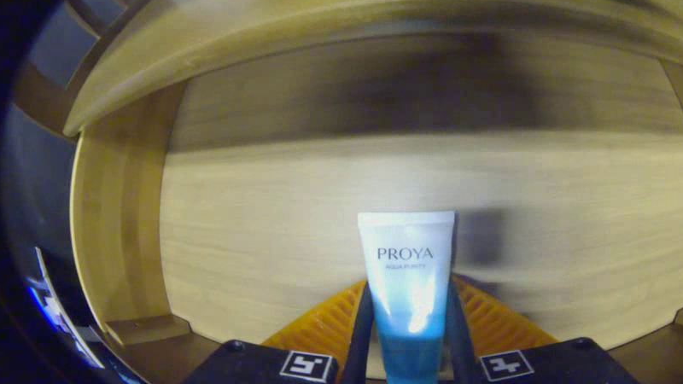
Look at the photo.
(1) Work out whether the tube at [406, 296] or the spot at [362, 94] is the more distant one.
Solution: the spot at [362, 94]
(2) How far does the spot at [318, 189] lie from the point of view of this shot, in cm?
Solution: 17cm
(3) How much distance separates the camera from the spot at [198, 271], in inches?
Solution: 8in
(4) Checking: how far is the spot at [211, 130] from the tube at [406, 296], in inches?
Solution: 8in
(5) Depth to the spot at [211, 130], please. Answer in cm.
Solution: 21cm
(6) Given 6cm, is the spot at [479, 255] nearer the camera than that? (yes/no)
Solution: no
